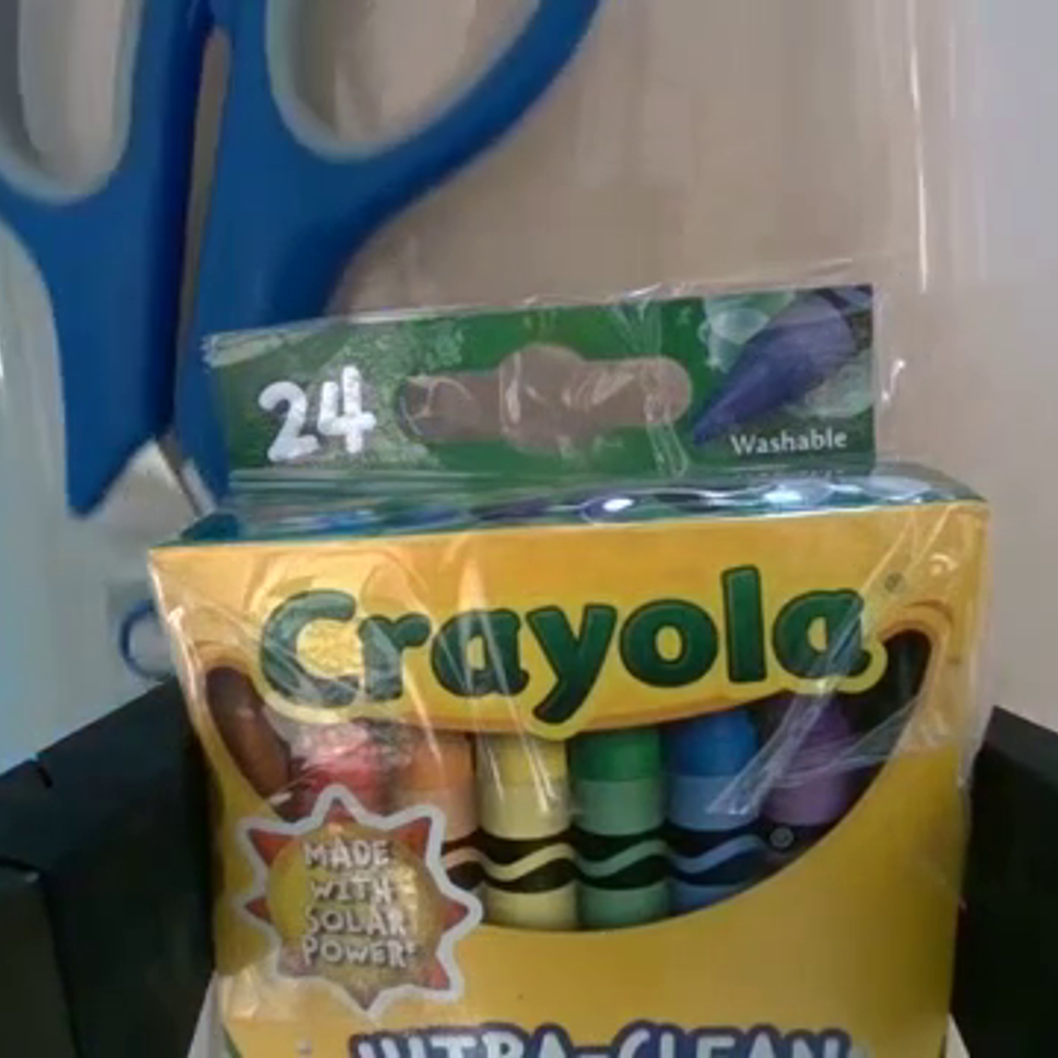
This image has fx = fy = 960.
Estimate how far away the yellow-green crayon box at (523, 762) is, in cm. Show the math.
Actual size ≈ 6.4 cm
Opposite edges: (213, 762), (965, 762)
Size in the image = 965 - 213 = 752 px
Depth = focal length × actual size / size in the image = 960 × 6.4 / 752 = 8.2 cm
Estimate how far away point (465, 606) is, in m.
0.076
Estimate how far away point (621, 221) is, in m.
0.123
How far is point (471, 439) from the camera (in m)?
0.089
